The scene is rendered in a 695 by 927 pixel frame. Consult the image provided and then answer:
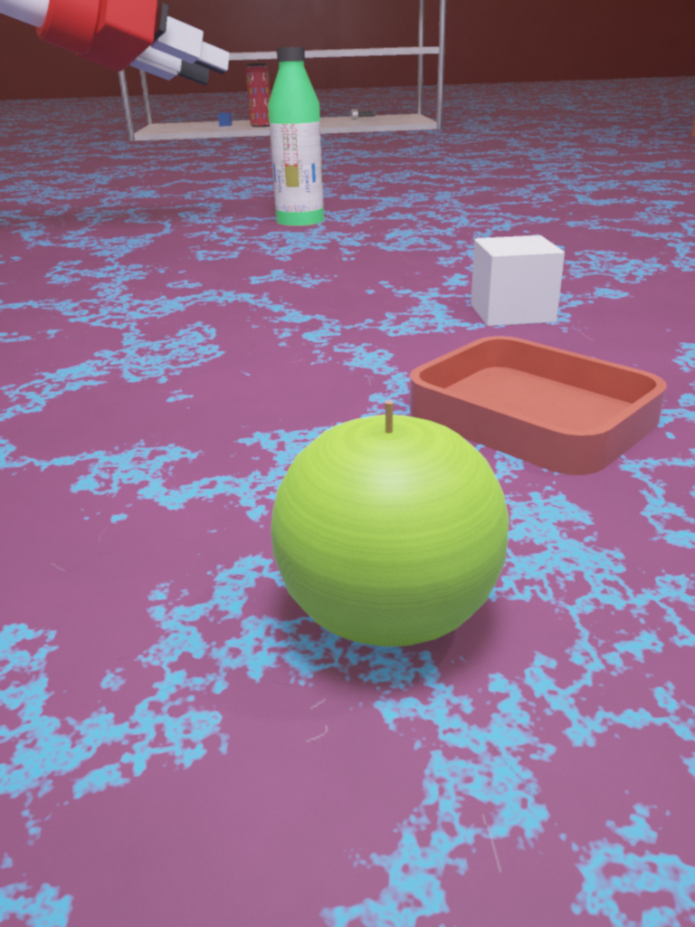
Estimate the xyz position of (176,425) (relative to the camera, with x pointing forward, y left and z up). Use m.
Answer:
(0.402, 0.093, 0.021)

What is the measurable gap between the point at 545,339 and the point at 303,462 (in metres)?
0.317

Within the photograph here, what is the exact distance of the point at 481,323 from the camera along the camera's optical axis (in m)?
0.531

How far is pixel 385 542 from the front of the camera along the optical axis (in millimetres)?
208

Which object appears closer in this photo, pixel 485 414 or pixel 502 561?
pixel 502 561

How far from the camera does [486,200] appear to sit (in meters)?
0.938

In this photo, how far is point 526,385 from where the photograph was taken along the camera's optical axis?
1.402 feet

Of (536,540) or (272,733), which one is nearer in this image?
(272,733)

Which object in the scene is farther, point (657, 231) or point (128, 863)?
point (657, 231)

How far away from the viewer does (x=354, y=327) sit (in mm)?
532

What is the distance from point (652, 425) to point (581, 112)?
1917mm

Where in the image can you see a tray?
(540, 396)

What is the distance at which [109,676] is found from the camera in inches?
9.50

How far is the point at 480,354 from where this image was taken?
44.2 cm

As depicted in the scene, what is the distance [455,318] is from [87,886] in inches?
17.49

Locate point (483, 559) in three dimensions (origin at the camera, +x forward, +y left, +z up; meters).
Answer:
(0.219, -0.041, -0.029)

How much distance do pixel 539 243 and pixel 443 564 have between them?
1.250 feet

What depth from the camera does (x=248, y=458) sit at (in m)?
0.367

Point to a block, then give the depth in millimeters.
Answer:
(516,280), 511 millimeters
